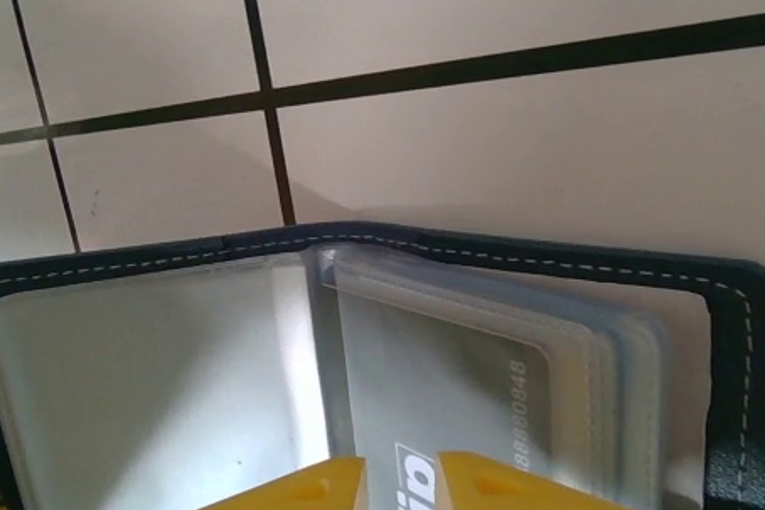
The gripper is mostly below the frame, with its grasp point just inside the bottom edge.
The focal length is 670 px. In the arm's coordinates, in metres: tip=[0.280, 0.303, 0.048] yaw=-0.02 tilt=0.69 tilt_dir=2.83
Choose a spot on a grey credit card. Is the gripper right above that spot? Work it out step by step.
Grey credit card: at (489, 396)
Where the gripper would land: (491, 414)
Gap right in the picture: about -0.001 m
Gap up in the picture: about 0.003 m
Picture right, in the arm's axes = (cos(yaw), sin(yaw)) = (cos(-0.02), sin(-0.02)) = (1.000, -0.020)
Picture up, in the arm's axes = (-sin(yaw), cos(yaw)) = (0.020, 1.000)
Move = gap right * picture right + gap up * picture up = -0.001 * (1.000, -0.020) + 0.003 * (0.020, 1.000) = (-0.001, 0.003) m
New position = tip + move = (0.280, 0.303) + (-0.001, 0.003) = (0.279, 0.306) m
Length of the move = sqrt((-0.001)^2 + 0.003^2) = 0.003 m
Lined up (within 0.02 m)? 0.003 < 0.02, so yes
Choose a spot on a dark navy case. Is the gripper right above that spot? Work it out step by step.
Dark navy case: at (742, 371)
Where the gripper would land: (491, 414)
Gap right in the picture: about 0.035 m
Gap up in the picture: about 0.014 m
Picture right, in the arm's axes = (cos(yaw), sin(yaw)) = (cos(-0.02), sin(-0.02)) = (1.000, -0.020)
Picture up, in the arm's axes = (-sin(yaw), cos(yaw)) = (0.020, 1.000)
Move = gap right * picture right + gap up * picture up = 0.035 * (1.000, -0.020) + 0.014 * (0.020, 1.000) = (0.035, 0.013) m
New position = tip + move = (0.280, 0.303) + (0.035, 0.013) = (0.315, 0.316) m
Length of the move = sqrt(0.035^2 + 0.013^2) = 0.037 m
Lined up (within 0.02 m)? 0.037 >= 0.02, so no
